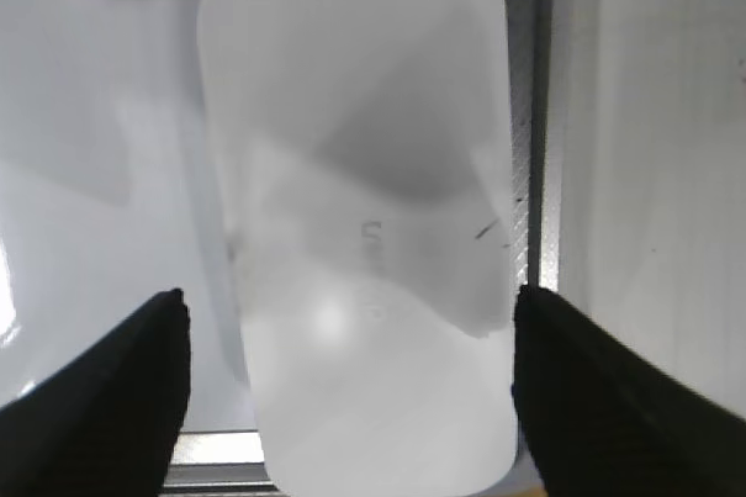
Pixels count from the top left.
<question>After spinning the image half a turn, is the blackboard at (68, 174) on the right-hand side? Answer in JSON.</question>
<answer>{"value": "yes"}</answer>
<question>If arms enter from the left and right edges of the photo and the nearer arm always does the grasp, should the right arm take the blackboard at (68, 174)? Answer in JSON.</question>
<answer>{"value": "no"}</answer>
